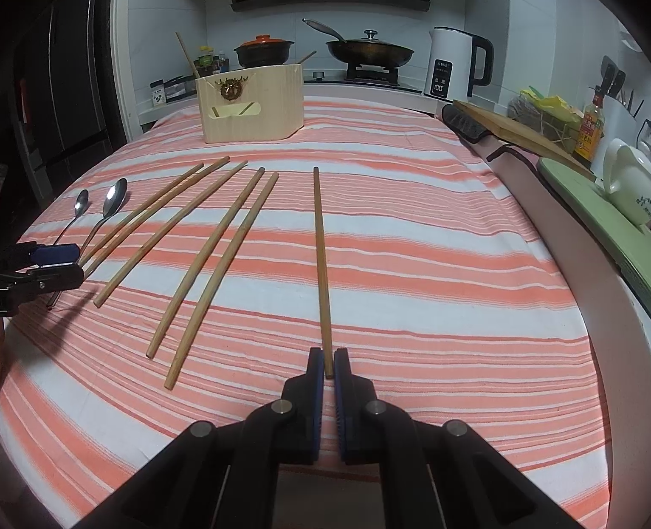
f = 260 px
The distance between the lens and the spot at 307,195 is 24 cm.
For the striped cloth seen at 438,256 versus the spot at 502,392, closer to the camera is the spot at 502,392.
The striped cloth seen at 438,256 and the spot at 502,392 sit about 11 cm from each other.
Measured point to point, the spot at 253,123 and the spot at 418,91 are 59 cm apart.
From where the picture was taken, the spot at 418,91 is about 65 cm away.
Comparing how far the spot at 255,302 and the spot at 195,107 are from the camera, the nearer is the spot at 255,302.
